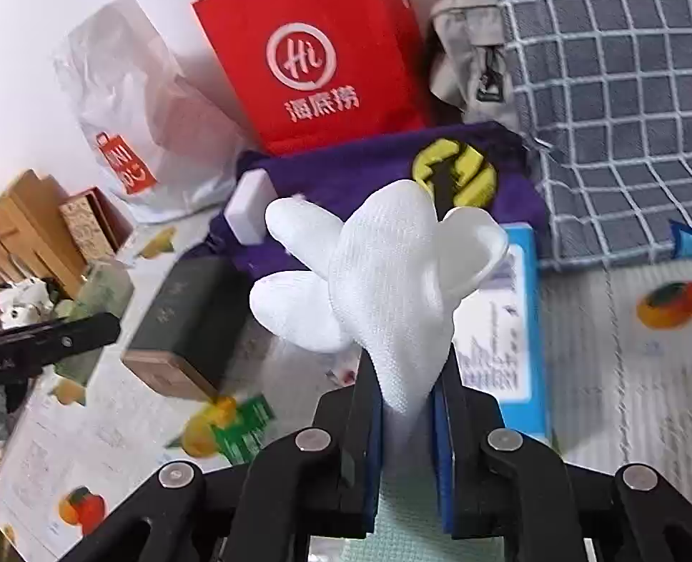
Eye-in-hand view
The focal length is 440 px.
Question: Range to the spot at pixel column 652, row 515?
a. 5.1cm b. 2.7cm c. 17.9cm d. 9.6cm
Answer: a. 5.1cm

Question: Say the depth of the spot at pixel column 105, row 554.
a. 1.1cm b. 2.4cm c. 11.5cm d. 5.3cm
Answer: d. 5.3cm

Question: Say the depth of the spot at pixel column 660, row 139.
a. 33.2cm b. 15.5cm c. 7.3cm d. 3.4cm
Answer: a. 33.2cm

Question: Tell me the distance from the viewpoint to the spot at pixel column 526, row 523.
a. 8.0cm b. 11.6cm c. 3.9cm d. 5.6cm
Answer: d. 5.6cm

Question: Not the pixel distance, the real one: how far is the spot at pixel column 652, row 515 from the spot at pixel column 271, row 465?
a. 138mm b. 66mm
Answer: b. 66mm

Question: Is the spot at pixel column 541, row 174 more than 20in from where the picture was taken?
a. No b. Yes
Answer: a. No

